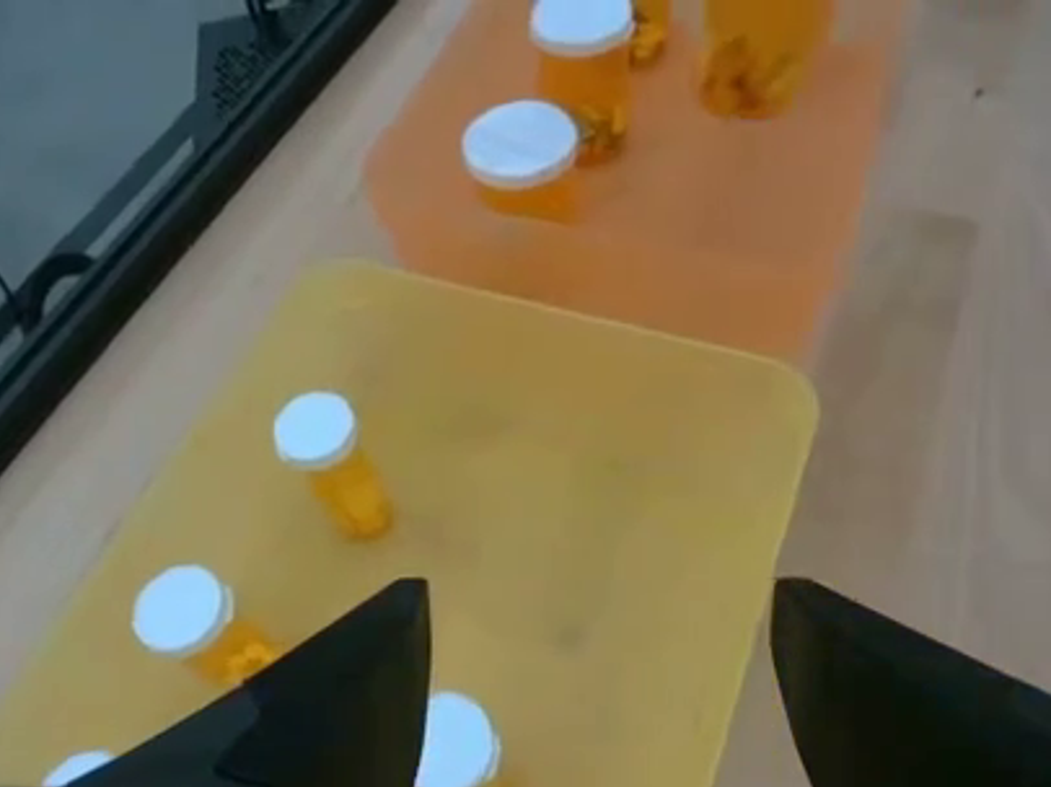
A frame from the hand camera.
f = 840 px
The vertical direction in the picture that takes the small amber medicine bottle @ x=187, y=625 to the round white cap @ x=519, y=143 is up.
To reach the round white cap @ x=519, y=143, the small amber medicine bottle would have to move horizontally in the image, toward the right.
